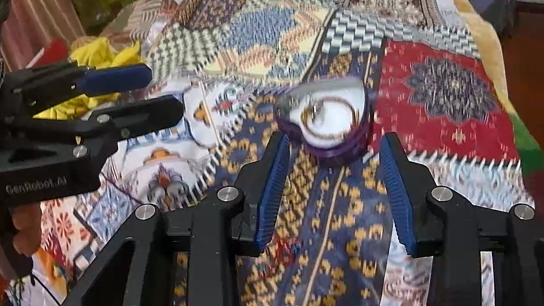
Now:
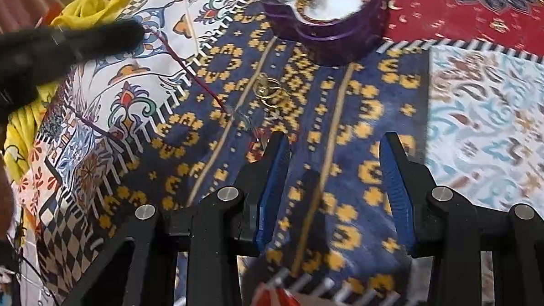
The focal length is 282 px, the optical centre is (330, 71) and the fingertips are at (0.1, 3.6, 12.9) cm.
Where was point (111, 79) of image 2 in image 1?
[146, 160]
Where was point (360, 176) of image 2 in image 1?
[347, 250]
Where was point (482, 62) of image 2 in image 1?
[438, 171]
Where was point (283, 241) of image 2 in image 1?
[296, 290]
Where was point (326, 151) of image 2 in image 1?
[323, 233]
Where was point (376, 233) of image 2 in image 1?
[357, 286]
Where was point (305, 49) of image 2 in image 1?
[308, 153]
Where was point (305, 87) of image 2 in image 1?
[308, 185]
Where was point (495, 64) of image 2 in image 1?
[448, 172]
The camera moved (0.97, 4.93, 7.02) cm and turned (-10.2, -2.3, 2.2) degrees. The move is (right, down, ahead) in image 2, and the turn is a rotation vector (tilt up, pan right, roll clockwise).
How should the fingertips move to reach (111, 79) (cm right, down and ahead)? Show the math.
Same point in image 1: (146, 160)
Lens distortion: too large to triangulate
Estimated depth ~ 19.4 cm
Right of the camera ~ -19.3 cm
Down from the camera ~ 0.7 cm
From the fingertips = (right, down, depth) - fingertips = (-19.3, 0.7, 19.4) - (0.1, 3.6, 12.9) = (-19.4, -2.9, 6.5) cm
Between the fingers? no
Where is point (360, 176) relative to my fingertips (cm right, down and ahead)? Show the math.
Same point in image 1: (347, 250)
Lens distortion: too large to triangulate
Estimated depth ~ 13.5 cm
Right of the camera ~ 1.5 cm
Down from the camera ~ 5.3 cm
From the fingertips = (right, down, depth) - fingertips = (1.5, 5.3, 13.5) - (0.1, 3.6, 12.9) = (1.4, 1.7, 0.6) cm
Between the fingers? maybe
